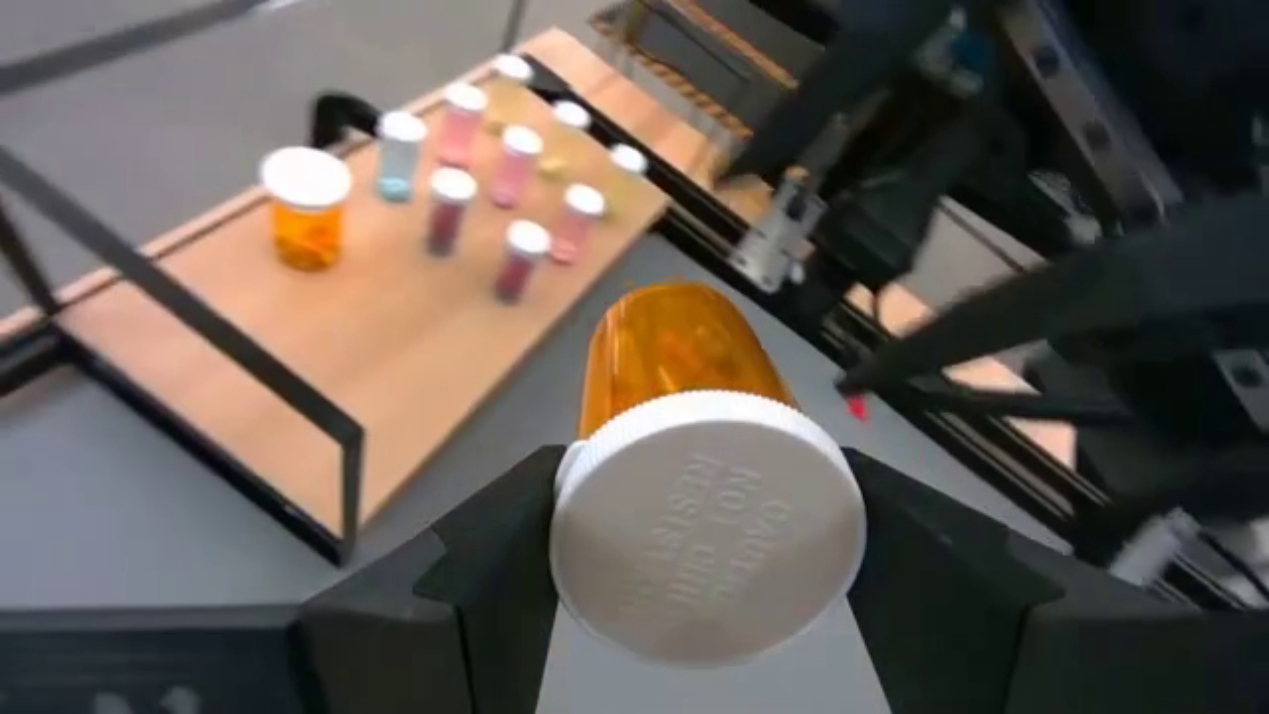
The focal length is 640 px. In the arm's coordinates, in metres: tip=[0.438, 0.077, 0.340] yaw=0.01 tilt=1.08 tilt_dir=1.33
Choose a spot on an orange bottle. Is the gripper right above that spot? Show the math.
Orange bottle: at (306, 209)
Where the gripper would land: below the image
Offset right in the image ≈ -0.128 m
Offset up in the image ≈ 0.239 m
Image right, in the arm's axes = (cos(yaw), sin(yaw)) = (cos(0.01), sin(0.01)) = (1.000, 0.010)
Image up, in the arm's axes = (-sin(yaw), cos(yaw)) = (-0.010, 1.000)
Move = offset right · image right + offset up · image up = -0.128 · (1.000, 0.010) + 0.239 · (-0.010, 1.000) = (-0.130, 0.238) m
Goal = tip + move = (0.438, 0.077) + (-0.130, 0.238) = (0.308, 0.315) m
Length of the move = √((-0.130)² + 0.238²) = 0.271 m
Lined up (within 0.02 m)? 0.271 ≥ 0.02, so no
